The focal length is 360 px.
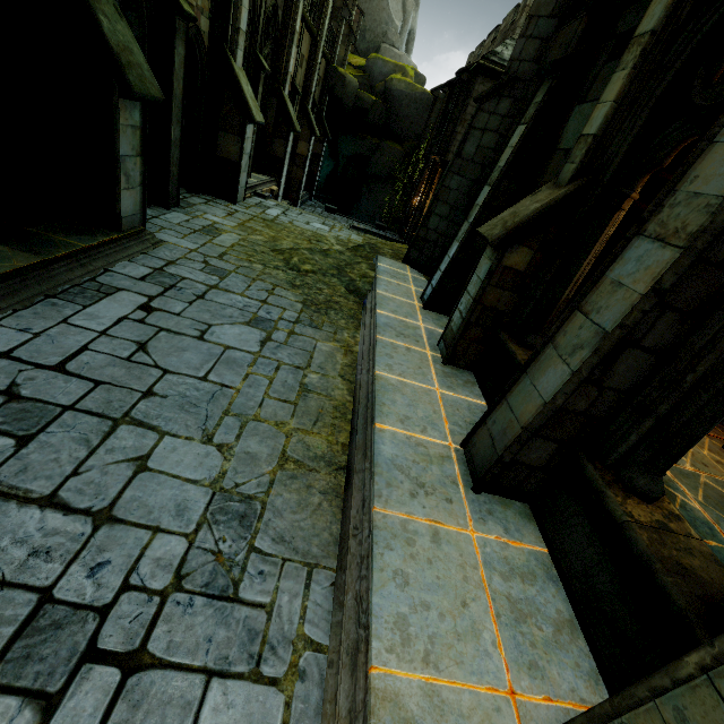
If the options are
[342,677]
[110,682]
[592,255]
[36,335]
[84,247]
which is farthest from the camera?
[84,247]

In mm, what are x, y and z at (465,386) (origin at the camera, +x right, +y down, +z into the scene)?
(1579, 371, 5523)

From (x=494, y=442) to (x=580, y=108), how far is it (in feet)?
17.4

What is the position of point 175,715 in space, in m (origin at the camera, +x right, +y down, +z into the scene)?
(-1.01, 1.91, 1.96)

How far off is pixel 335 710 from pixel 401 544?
109cm

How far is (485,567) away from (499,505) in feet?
2.57

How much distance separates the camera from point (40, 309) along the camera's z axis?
439 cm

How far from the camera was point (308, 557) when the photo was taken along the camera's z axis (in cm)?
290

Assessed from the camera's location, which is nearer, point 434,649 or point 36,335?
point 434,649

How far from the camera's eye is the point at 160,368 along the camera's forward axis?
13.7 ft

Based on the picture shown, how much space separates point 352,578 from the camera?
2789mm

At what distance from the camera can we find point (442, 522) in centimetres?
324

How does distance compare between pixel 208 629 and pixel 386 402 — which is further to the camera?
pixel 386 402

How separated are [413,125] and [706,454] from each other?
3250 centimetres

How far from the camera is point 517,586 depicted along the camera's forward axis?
2.93m

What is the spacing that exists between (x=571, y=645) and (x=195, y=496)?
10.2ft

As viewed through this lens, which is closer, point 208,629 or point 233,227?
point 208,629

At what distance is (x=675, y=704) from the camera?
165 cm

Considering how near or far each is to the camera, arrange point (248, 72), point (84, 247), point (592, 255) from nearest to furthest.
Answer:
1. point (592, 255)
2. point (84, 247)
3. point (248, 72)

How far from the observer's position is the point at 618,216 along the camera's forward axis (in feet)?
14.6

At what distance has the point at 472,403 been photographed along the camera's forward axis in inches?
203

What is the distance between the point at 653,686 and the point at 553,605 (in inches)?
48.6

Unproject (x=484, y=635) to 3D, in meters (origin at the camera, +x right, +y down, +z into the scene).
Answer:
(0.86, 1.91, 2.53)
